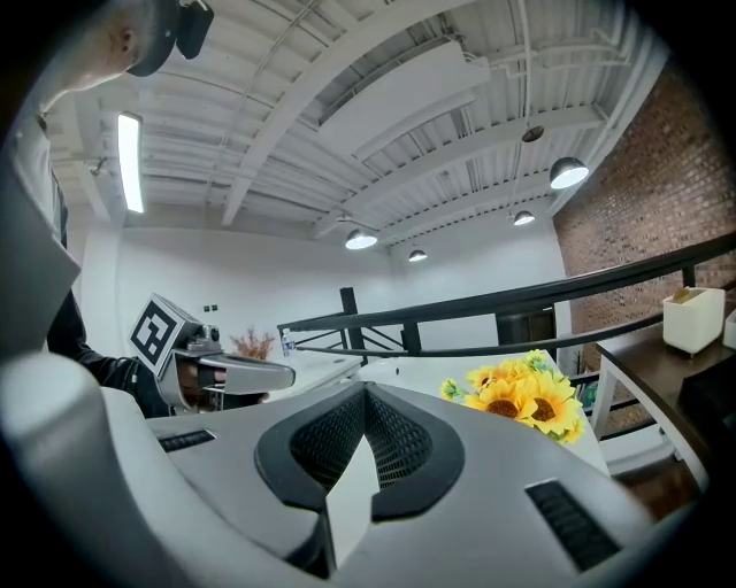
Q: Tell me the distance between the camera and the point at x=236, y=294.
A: 8.2 feet
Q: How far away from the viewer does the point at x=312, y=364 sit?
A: 3.4 feet
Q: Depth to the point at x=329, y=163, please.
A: 6.8 feet
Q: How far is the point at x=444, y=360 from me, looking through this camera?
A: 2.4 feet
